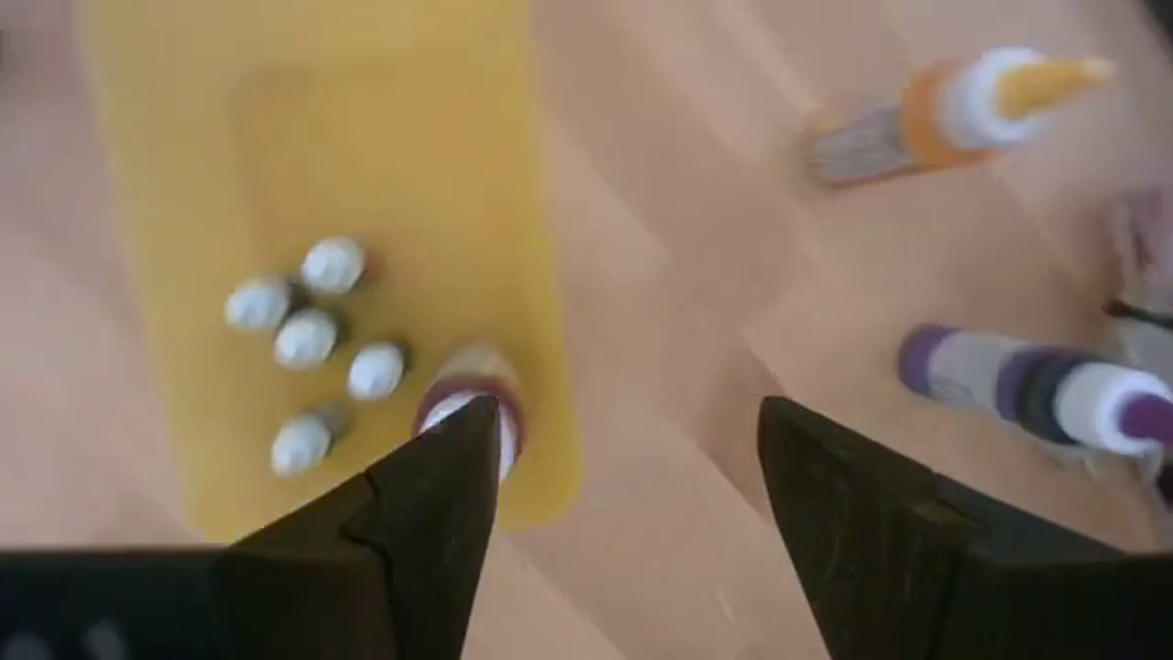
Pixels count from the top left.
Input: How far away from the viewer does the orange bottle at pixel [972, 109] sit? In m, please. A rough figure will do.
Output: Somewhere near 0.17 m.
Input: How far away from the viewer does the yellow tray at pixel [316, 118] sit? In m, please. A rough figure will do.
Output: Somewhere near 0.23 m.
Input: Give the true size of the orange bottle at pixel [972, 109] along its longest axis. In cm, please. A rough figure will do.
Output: Roughly 11 cm.
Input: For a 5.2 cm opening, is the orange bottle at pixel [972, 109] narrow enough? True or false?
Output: true
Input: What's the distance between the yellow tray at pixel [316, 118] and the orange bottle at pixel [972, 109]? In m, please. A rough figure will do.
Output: That's roughly 0.23 m.
